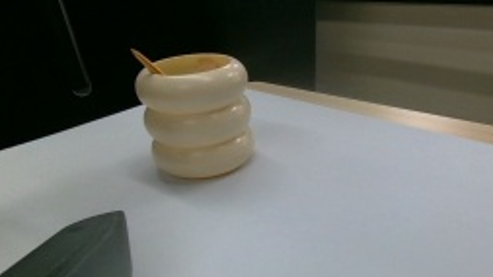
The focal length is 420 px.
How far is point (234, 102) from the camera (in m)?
0.388
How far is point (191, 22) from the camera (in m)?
1.055
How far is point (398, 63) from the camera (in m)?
1.581
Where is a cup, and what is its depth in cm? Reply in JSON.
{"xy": [191, 96], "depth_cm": 35.8}
